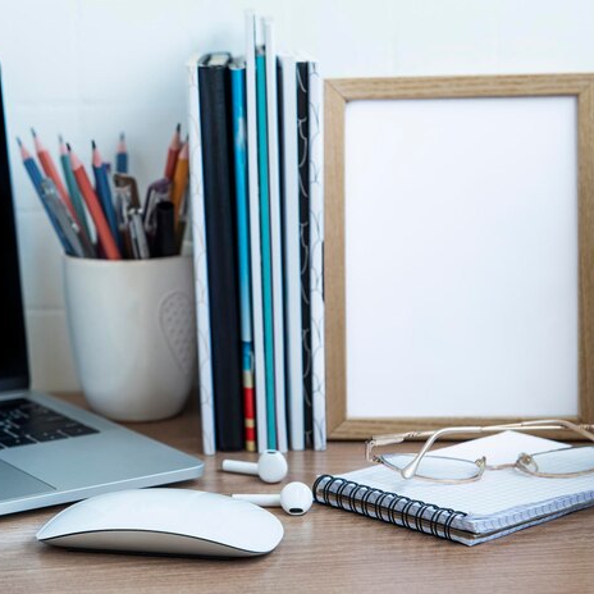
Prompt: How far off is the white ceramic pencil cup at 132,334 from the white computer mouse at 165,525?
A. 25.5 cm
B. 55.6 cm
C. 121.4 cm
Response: A.

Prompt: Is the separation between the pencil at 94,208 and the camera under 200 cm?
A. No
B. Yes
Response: B.

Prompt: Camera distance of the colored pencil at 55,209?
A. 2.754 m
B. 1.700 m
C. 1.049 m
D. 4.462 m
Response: C.

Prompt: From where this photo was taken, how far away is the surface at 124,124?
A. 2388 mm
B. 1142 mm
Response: B.

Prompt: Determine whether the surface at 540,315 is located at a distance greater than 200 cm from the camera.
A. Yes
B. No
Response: B.

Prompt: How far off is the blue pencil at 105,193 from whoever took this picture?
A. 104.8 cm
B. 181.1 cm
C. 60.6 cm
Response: A.

